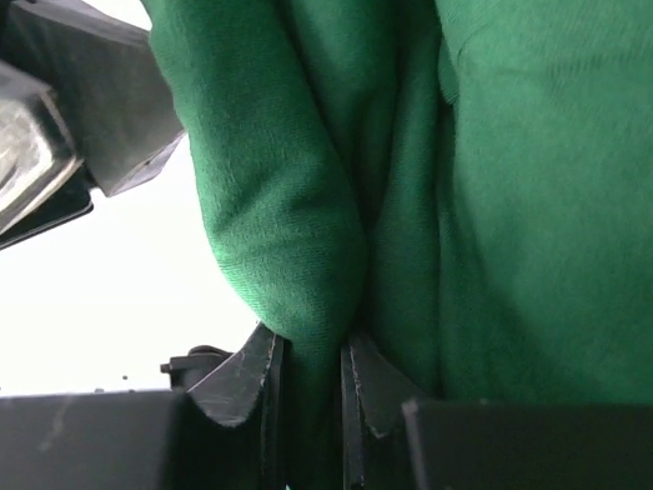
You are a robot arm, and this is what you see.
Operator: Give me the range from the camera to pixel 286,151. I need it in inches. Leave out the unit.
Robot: 4.6
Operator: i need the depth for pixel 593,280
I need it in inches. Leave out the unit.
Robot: 3.4
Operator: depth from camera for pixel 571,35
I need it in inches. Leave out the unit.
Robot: 3.3
